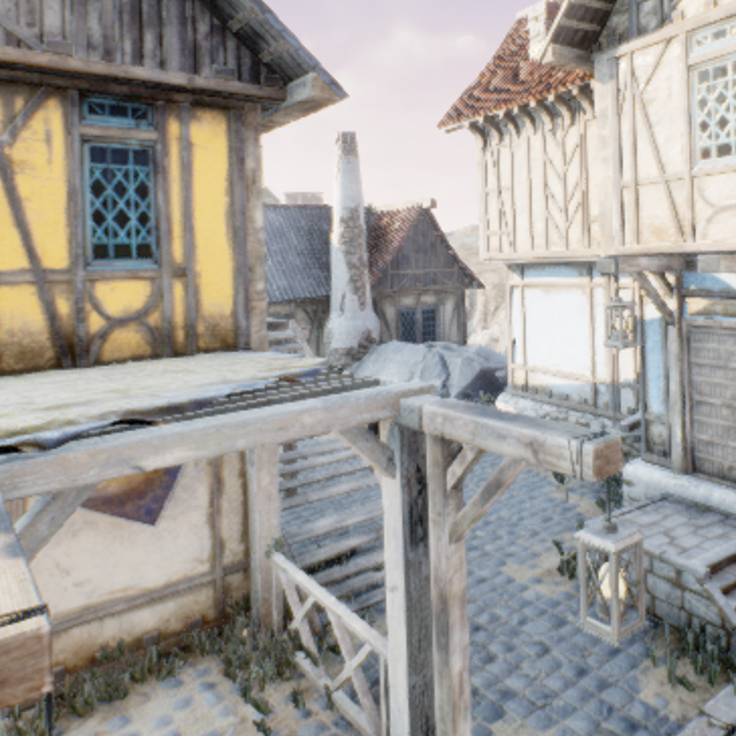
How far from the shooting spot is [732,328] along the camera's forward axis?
7.64 meters

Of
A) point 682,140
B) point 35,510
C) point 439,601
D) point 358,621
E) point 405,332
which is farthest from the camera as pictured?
point 405,332

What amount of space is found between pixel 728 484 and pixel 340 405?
596 cm

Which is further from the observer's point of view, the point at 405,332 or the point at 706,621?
the point at 405,332

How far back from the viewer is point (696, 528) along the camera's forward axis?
763 centimetres

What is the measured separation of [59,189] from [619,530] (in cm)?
582

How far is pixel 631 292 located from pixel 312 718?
26.3 ft

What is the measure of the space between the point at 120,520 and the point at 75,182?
3395 mm

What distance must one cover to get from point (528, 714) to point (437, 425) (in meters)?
3.21

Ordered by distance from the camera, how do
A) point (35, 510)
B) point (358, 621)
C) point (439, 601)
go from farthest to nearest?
point (358, 621), point (439, 601), point (35, 510)

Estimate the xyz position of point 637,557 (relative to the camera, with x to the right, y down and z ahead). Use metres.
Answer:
(1.53, 1.03, 3.69)

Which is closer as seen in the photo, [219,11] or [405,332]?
[219,11]

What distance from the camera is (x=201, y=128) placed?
7053mm

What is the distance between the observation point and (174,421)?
4589mm

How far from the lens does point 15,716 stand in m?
6.93

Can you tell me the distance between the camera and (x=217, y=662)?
7.49m

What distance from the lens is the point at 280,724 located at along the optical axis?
6.45m

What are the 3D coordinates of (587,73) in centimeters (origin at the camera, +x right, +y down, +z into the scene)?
(359, -483, 961)

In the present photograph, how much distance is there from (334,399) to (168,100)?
409 centimetres

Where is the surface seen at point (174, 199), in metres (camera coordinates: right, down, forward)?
(-2.03, -1.85, 7.03)

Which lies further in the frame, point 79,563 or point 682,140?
point 682,140

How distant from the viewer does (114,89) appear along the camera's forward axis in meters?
6.53

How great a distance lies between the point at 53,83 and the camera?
6259 mm
